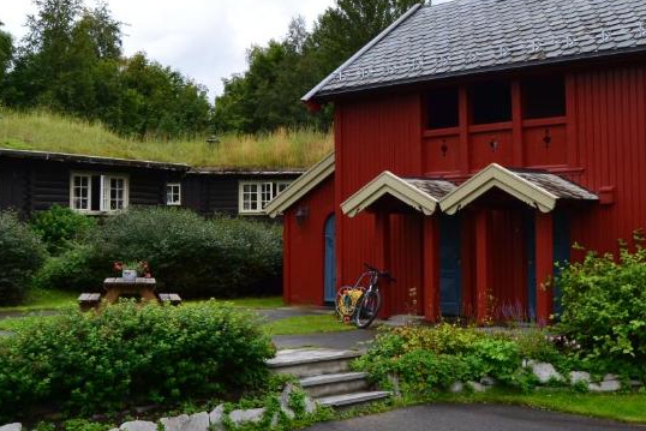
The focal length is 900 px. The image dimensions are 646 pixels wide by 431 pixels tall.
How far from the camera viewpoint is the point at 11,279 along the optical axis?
70.2 feet

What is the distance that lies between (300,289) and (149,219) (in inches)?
191

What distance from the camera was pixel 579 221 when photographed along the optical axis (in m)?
14.5

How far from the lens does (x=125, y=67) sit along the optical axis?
194ft

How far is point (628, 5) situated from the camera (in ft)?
49.6

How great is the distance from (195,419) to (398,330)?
4.26 metres

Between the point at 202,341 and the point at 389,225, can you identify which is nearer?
the point at 202,341

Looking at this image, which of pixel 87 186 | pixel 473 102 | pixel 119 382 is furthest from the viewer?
pixel 87 186

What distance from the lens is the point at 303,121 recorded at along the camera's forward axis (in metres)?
53.1

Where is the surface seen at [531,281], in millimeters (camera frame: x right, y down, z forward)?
(3539, 1127, 15038)

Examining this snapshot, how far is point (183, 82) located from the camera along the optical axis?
62872 mm

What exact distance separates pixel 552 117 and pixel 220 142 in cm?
2172

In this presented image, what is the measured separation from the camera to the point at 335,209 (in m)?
19.0

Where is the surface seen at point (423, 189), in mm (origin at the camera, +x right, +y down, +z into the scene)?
(1706, -449, 15215)

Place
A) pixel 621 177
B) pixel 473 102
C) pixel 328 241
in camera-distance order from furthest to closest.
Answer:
pixel 328 241 > pixel 473 102 > pixel 621 177

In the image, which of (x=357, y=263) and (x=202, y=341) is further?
(x=357, y=263)

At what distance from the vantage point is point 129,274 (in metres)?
16.1

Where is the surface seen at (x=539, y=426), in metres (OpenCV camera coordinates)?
(2.35, 2.30, 9.62)

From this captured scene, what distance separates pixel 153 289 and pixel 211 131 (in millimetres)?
32825

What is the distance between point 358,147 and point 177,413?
9.91 metres

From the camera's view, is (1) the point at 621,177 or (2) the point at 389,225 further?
(2) the point at 389,225

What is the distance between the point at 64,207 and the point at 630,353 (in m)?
22.1

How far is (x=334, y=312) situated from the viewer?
61.1ft
